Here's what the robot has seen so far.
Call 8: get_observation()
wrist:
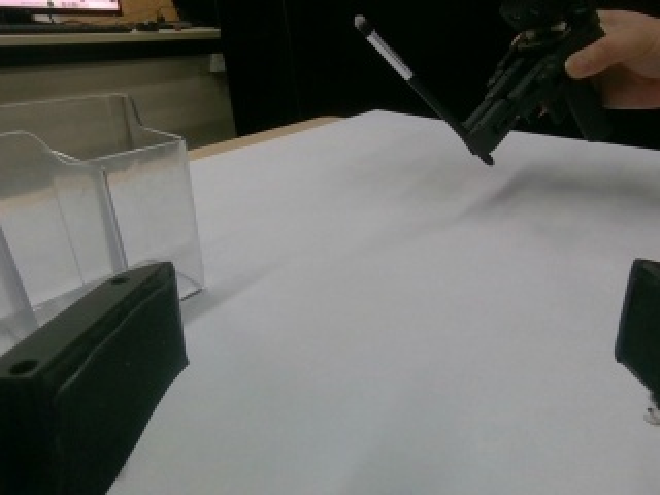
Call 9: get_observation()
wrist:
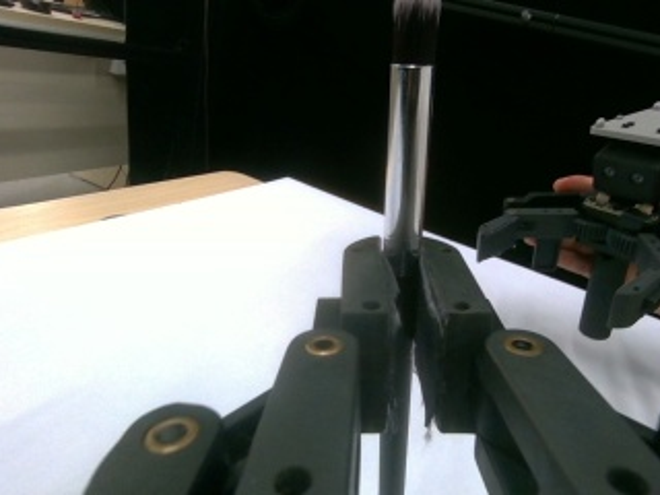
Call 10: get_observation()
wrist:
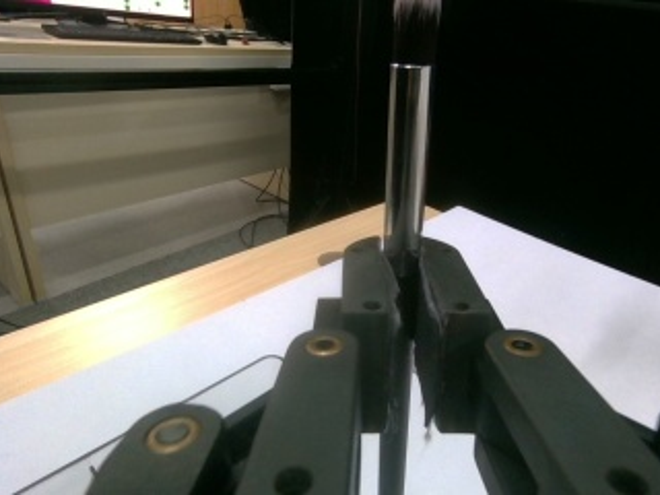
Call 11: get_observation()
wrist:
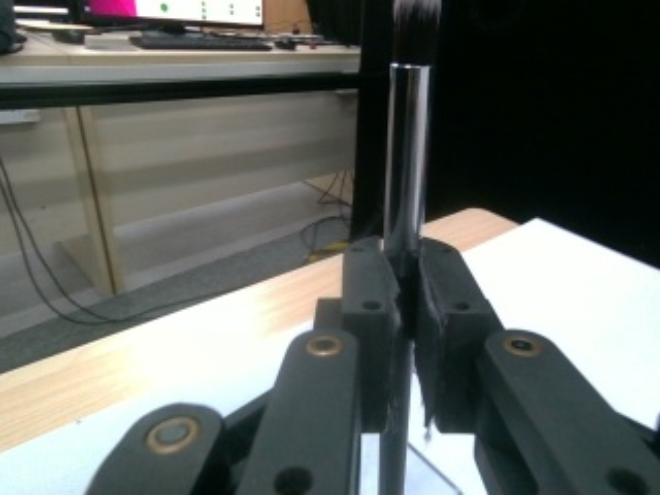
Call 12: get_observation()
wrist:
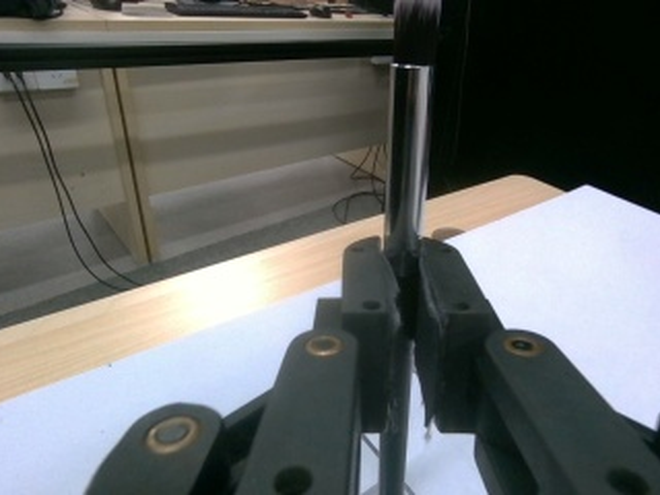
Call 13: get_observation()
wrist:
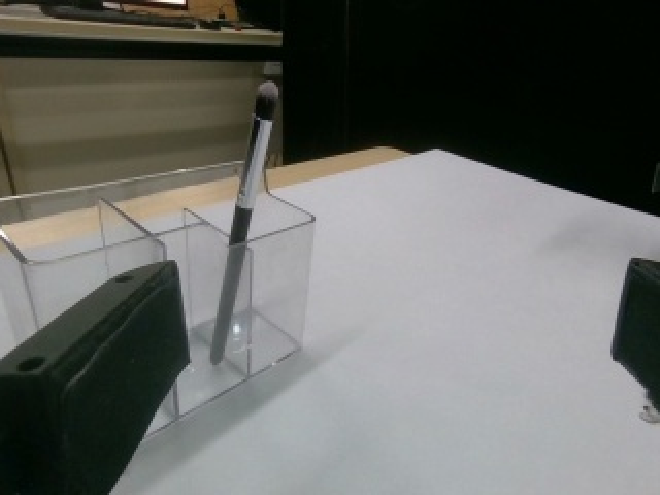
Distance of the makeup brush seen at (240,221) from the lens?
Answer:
approx. 19.7 cm
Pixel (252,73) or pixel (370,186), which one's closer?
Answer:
pixel (370,186)
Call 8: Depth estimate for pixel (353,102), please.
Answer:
approx. 145.1 cm
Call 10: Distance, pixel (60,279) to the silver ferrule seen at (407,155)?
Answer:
approx. 171.3 cm
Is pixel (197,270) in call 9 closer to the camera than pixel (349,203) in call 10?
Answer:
yep
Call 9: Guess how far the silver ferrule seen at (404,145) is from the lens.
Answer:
approx. 8.7 cm
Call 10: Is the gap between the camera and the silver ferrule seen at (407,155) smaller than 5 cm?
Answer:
nope
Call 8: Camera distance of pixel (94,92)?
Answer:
approx. 148.8 cm
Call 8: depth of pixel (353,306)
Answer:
approx. 24.8 cm
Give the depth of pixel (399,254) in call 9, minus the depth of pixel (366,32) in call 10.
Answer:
-126.5 cm
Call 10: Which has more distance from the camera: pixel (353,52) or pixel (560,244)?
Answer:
pixel (353,52)
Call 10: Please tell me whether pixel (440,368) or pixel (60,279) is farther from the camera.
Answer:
pixel (60,279)
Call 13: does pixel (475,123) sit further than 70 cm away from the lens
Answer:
yep
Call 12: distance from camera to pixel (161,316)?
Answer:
approx. 36.7 cm
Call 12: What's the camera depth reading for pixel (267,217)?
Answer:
approx. 185.8 cm
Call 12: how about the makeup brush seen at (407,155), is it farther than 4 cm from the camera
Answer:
yep
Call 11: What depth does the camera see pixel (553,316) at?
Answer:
approx. 43.4 cm
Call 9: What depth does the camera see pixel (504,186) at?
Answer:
approx. 103.3 cm
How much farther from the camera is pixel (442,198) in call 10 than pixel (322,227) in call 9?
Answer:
89.9 cm
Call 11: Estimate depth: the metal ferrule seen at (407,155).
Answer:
approx. 8.8 cm
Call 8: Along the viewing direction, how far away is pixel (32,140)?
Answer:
approx. 16.8 cm
